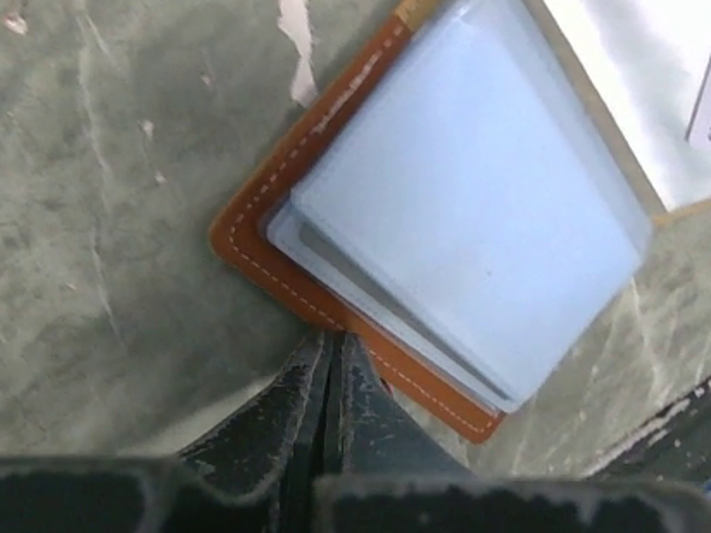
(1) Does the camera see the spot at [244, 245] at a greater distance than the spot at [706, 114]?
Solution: no
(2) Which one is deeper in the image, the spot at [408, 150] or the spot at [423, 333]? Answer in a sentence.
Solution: It's the spot at [423, 333].
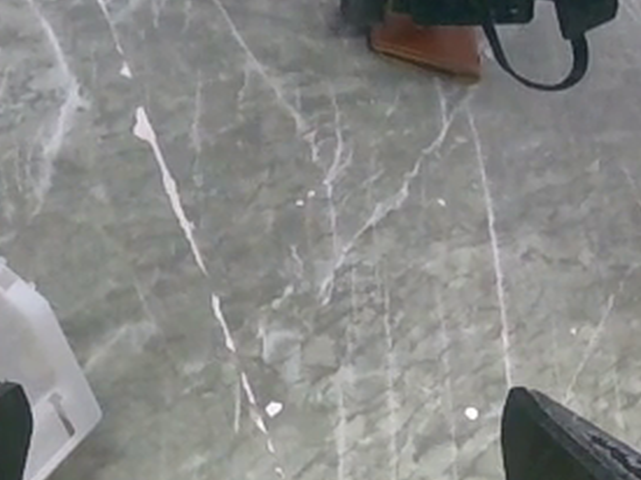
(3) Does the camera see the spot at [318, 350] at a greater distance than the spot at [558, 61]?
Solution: no
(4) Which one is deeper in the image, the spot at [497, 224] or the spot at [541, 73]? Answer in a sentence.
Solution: It's the spot at [541, 73].
